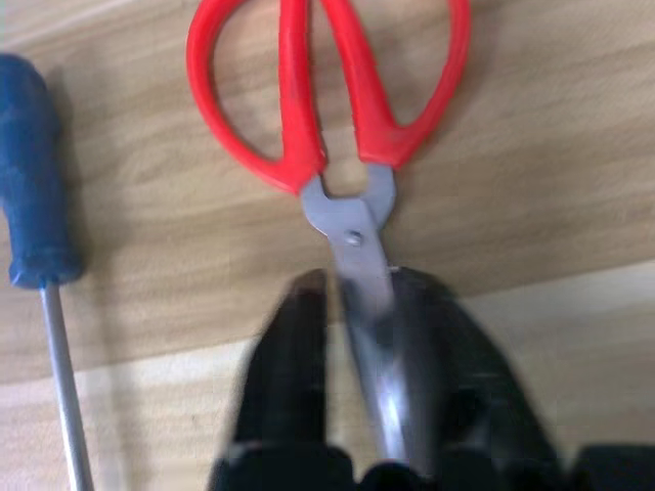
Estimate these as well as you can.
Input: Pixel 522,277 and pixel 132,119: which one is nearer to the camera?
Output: pixel 522,277
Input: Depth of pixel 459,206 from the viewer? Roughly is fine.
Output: roughly 0.11 m
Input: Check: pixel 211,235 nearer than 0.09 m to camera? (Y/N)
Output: N
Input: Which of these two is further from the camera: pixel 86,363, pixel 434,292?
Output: pixel 86,363
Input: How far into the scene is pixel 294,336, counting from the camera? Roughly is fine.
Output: roughly 0.08 m
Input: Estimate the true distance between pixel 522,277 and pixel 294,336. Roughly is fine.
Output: roughly 0.06 m
